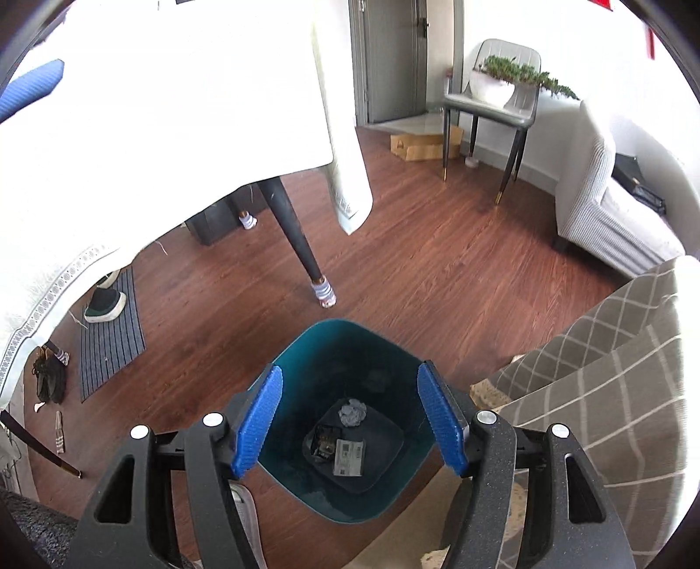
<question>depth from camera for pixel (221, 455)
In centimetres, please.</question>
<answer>6.1 cm</answer>
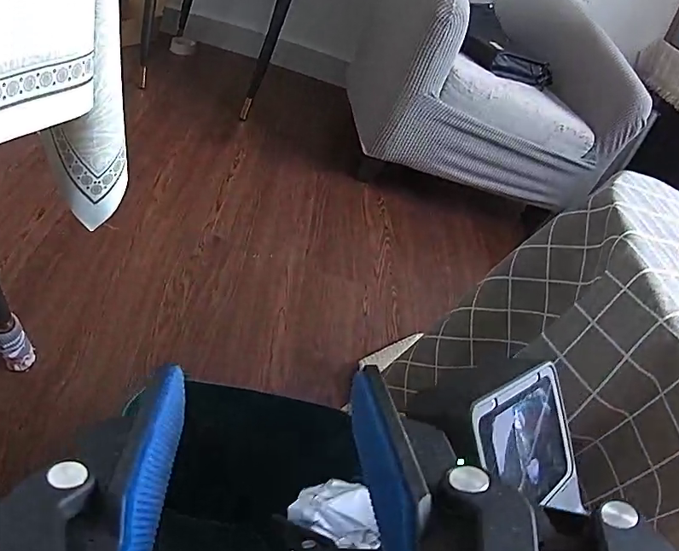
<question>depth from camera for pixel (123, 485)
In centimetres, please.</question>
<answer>8.1 cm</answer>
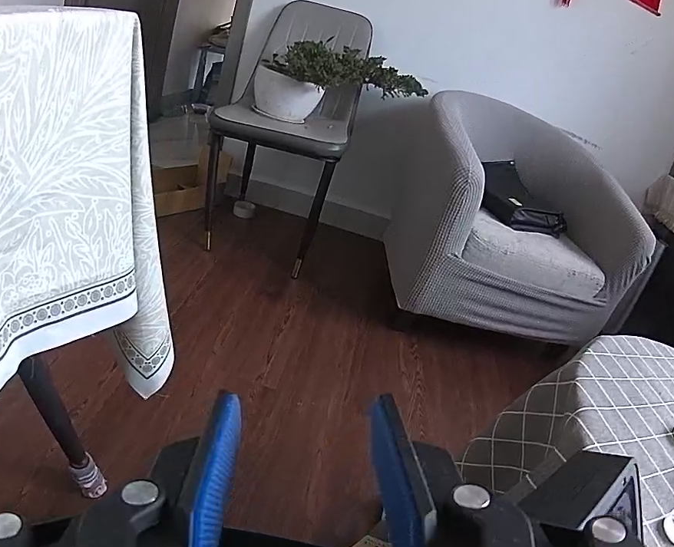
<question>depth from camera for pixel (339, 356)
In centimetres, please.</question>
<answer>118.1 cm</answer>
